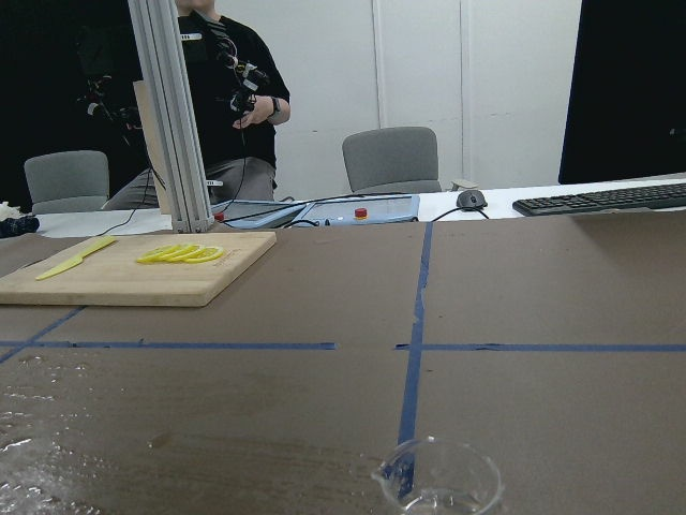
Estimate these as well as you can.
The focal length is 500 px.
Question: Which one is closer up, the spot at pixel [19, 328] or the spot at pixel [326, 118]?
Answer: the spot at pixel [19, 328]

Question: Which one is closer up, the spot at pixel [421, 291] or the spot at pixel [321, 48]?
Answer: the spot at pixel [421, 291]

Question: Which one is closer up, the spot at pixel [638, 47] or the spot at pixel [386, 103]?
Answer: the spot at pixel [638, 47]

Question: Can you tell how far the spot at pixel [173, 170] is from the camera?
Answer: 81.1 centimeters

